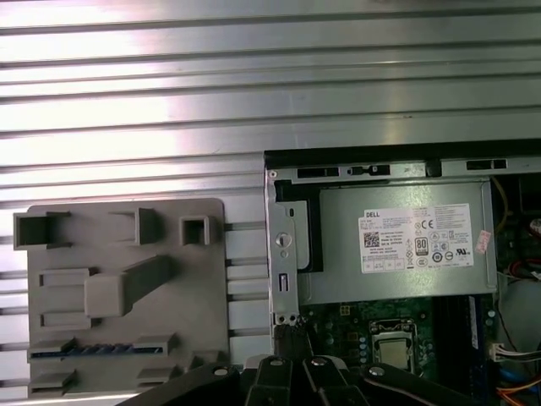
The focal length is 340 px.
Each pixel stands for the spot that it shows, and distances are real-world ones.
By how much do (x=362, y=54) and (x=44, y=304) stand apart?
1.504ft

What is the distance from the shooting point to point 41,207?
1.205 ft

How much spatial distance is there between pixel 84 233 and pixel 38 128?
5.25 inches

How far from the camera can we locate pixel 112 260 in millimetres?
370

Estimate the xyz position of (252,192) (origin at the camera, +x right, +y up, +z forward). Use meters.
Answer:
(-0.019, 0.017, 0.382)

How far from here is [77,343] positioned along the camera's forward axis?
0.366m

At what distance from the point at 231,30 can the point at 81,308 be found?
0.357 m

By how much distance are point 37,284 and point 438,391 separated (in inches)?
15.69

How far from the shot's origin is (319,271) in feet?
0.698

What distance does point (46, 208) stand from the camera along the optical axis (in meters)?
0.368

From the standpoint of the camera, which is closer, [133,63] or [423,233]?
[423,233]

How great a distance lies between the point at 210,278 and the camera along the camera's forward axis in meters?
0.373

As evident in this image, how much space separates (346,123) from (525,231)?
0.212m

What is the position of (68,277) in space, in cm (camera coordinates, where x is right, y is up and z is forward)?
(-21.8, -7.6, 36.0)

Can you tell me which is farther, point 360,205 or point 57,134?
point 57,134

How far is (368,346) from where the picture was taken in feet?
1.172

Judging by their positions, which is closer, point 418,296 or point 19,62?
point 418,296

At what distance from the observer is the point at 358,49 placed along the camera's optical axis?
1.277 ft

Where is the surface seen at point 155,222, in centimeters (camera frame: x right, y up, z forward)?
(-12.6, -1.7, 37.4)

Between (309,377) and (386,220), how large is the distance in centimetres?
14.3

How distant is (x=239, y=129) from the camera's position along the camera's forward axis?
0.384 metres
